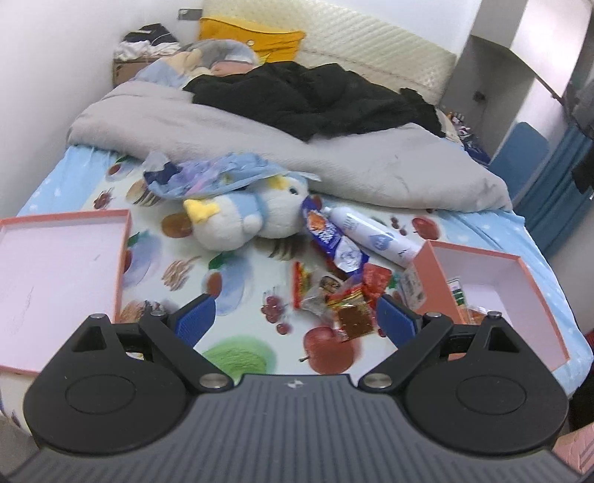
[request] Estimate depth: the surface at (x=314, y=322). Use cm.
[reply] Around 43.1cm
[request] Need the closer of the surface at (x=146, y=142) and the surface at (x=170, y=71) to the camera.
[reply] The surface at (x=146, y=142)
[request] nearer the camera? the surface at (x=147, y=111) or the surface at (x=498, y=41)
[reply] The surface at (x=147, y=111)
[request] Checking: how far is the surface at (x=390, y=172) from my camera right now? Use cm.
[reply] Around 70.5cm
[request] Depth of the surface at (x=199, y=72) from the viewer? Use cm.
[reply] Around 104.5cm
